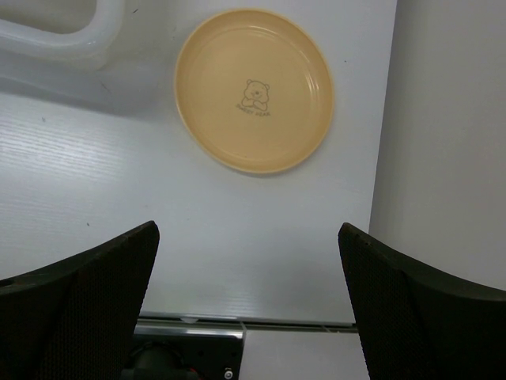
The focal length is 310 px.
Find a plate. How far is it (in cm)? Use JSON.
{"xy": [254, 86], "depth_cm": 38.8}
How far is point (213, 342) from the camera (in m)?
0.367
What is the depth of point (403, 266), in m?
0.089
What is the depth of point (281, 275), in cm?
39.9
